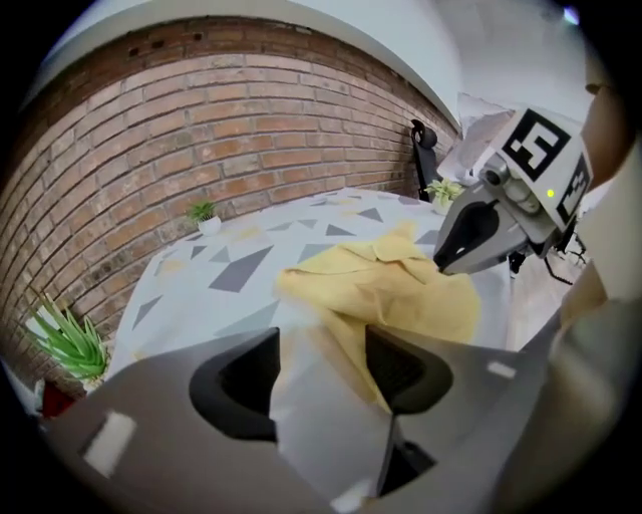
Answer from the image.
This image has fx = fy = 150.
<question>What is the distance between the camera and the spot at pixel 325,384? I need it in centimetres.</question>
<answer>around 8.9 centimetres</answer>
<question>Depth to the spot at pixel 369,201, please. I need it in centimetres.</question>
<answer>around 45.3 centimetres</answer>
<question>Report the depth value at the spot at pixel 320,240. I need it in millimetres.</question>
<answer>around 266 millimetres</answer>
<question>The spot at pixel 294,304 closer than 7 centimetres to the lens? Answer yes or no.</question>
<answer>no</answer>
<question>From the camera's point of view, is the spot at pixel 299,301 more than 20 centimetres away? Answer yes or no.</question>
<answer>no</answer>
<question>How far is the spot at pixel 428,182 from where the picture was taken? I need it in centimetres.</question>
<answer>around 72.8 centimetres</answer>
